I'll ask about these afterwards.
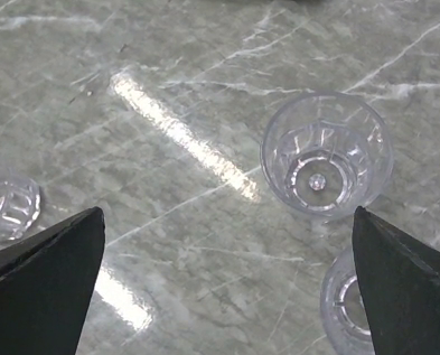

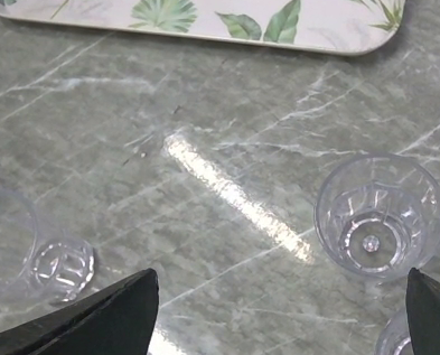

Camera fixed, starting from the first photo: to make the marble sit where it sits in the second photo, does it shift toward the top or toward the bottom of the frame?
toward the bottom
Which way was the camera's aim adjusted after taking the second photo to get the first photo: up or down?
down
